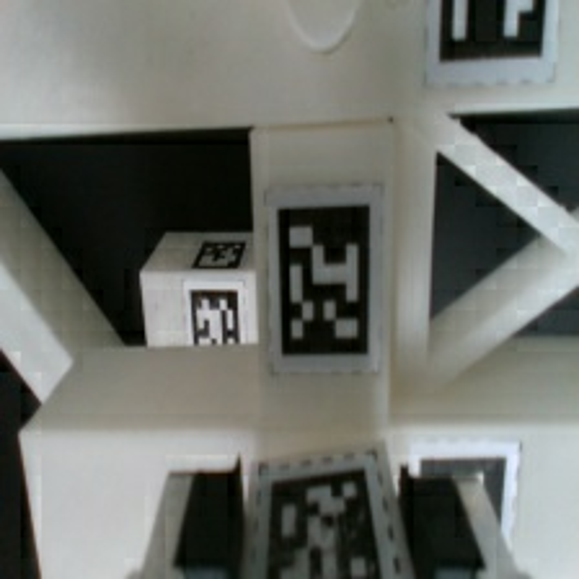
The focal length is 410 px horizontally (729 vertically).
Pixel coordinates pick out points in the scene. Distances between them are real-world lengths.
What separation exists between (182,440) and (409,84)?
0.069 metres

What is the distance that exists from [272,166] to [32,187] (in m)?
0.161

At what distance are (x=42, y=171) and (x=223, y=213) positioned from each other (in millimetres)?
86

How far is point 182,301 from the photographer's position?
0.172m

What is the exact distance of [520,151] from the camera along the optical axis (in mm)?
180

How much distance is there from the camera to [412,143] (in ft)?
0.309

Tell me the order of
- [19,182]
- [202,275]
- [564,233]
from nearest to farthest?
[564,233] → [202,275] → [19,182]

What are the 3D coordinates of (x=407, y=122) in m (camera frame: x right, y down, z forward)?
(0.026, -0.021, 0.093)

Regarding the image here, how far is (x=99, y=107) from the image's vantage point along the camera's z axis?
0.288 feet

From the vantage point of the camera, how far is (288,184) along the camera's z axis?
3.50 inches

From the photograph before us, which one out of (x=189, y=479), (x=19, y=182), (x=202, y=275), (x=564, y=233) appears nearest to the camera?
(x=189, y=479)

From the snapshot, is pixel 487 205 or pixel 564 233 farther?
pixel 487 205

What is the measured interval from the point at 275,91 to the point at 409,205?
36 millimetres

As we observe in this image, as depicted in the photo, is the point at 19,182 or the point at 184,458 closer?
the point at 184,458

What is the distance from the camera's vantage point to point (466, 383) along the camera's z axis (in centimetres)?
10.6

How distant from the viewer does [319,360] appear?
0.097m

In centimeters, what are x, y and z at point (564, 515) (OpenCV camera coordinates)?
(6.7, 3.2, 10.1)

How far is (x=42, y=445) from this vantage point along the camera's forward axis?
101mm

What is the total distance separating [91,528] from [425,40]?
10.2cm

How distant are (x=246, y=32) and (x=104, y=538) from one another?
3.11 inches

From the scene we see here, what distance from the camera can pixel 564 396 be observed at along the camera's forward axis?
0.333 feet

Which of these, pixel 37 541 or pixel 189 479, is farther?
pixel 37 541

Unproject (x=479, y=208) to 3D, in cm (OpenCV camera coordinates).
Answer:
(8.4, -2.0, 18.6)
